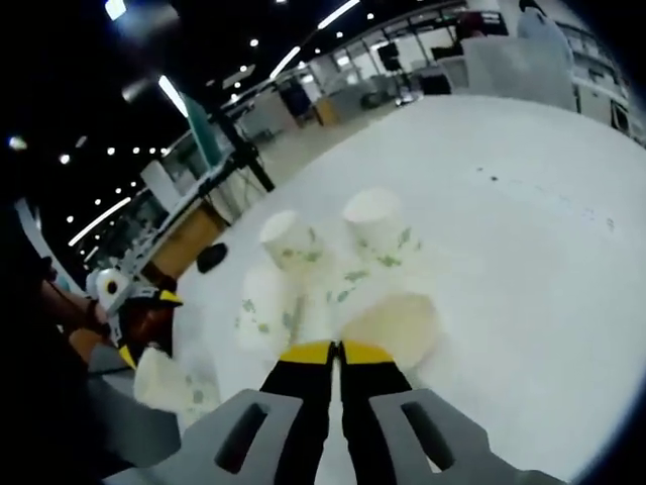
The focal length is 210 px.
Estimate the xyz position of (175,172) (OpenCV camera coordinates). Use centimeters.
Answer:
(-431.2, -200.7, 441.5)

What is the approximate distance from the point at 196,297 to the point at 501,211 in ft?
1.797

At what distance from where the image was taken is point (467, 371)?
0.117 m

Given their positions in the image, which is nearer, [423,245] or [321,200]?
[423,245]

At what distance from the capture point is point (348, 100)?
4181mm

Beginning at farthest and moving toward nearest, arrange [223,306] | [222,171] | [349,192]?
[222,171] → [349,192] → [223,306]

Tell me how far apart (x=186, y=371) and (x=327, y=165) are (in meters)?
0.554

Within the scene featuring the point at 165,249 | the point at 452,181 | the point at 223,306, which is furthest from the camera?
the point at 165,249

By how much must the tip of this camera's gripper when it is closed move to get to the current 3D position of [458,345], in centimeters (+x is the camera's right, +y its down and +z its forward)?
(8.8, 2.3, 0.8)

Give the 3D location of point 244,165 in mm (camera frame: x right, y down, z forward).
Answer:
(-287, -261, 618)

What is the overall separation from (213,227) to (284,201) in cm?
148.9

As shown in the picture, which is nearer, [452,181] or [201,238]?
[452,181]

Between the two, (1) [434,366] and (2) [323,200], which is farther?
(2) [323,200]

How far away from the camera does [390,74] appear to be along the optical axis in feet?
11.785

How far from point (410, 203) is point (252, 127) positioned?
19.591 feet

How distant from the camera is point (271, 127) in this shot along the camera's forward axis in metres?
4.980

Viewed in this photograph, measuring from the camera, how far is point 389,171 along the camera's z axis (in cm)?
37.2

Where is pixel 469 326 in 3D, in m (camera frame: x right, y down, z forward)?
(0.111, 0.066, 0.141)

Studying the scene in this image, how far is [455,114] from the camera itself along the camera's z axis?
18.18 inches

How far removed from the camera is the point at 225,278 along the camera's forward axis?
14.63 inches

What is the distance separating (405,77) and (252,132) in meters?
4.088

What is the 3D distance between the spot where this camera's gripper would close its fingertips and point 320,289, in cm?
11.4

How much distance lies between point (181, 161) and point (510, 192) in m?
6.444

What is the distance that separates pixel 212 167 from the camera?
465mm

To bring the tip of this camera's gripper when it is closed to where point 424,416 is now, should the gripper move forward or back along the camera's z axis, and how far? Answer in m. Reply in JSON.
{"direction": "back", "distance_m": 0.083}

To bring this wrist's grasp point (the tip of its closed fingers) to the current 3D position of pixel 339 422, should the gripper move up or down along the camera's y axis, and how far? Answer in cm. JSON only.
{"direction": "down", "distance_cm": 8.8}

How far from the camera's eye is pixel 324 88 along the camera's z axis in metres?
4.227
